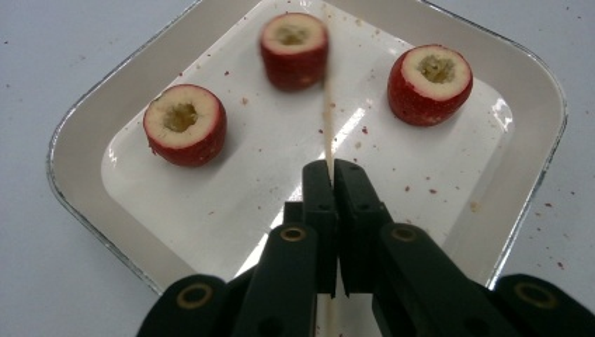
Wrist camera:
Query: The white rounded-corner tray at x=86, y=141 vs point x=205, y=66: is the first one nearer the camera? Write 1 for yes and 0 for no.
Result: 1
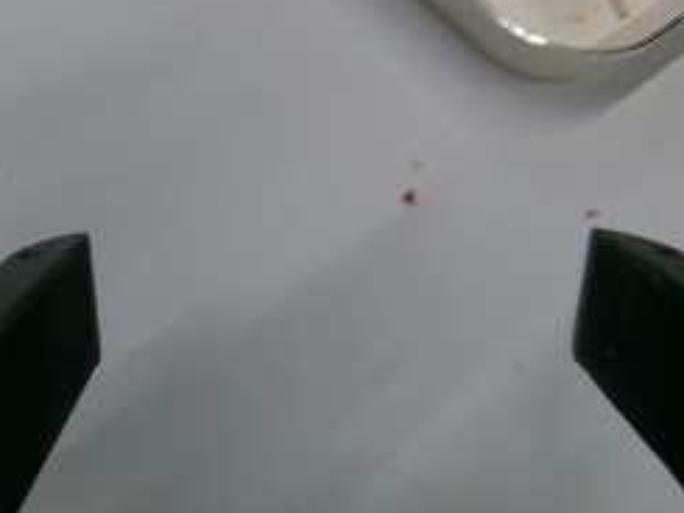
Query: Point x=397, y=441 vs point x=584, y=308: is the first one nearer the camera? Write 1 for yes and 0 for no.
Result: 0
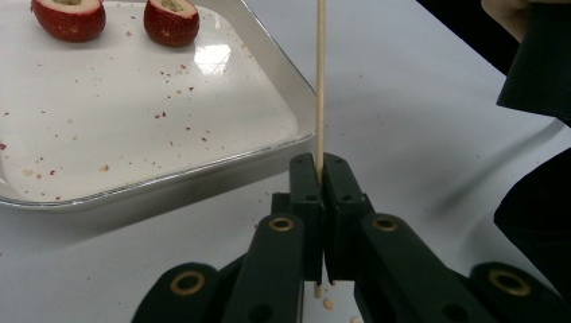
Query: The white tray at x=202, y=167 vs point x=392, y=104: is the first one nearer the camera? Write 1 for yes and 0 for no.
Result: 1
